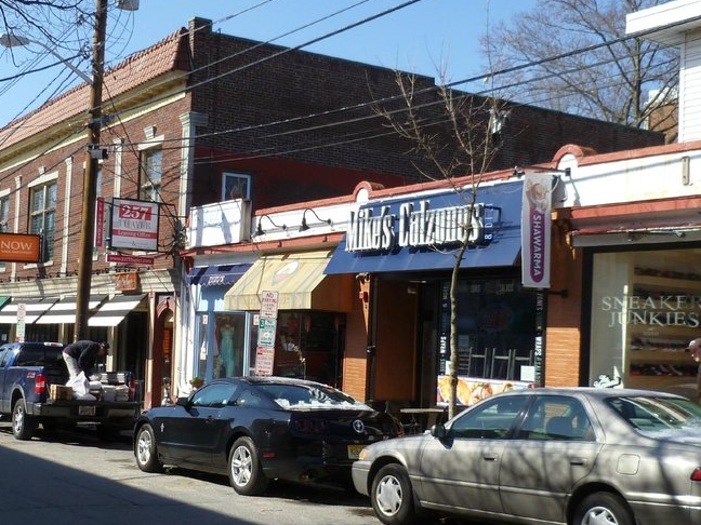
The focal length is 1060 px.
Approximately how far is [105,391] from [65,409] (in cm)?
82

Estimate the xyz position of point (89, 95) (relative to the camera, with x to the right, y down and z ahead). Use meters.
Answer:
(-7.88, -5.04, 31.65)

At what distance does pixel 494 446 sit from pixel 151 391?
18.0 meters

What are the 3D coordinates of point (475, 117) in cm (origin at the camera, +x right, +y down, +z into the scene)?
(358, -418, 3091)

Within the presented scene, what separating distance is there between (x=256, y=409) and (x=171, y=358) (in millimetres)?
13391

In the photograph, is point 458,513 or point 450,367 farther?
point 450,367

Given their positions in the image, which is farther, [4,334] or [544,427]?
[4,334]

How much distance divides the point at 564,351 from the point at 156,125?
1445cm

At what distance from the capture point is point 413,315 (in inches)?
823

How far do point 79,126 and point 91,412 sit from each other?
14.2 metres

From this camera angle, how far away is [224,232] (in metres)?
24.2

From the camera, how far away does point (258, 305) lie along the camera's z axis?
22217mm

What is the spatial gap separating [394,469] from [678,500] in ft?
11.5

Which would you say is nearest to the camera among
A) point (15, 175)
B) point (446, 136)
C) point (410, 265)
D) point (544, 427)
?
point (544, 427)

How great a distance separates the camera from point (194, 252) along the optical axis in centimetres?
2516

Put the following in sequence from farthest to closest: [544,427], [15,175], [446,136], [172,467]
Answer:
[15,175] → [446,136] → [172,467] → [544,427]

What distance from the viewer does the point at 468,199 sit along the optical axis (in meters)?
17.8

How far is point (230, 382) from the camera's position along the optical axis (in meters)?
14.5

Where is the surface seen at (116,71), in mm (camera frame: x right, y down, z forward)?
(-6519, -5306, 29252)

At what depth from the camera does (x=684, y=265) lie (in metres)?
15.7

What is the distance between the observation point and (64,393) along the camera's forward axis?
63.6ft

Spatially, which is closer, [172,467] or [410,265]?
[172,467]

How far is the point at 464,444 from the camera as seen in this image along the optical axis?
10625mm
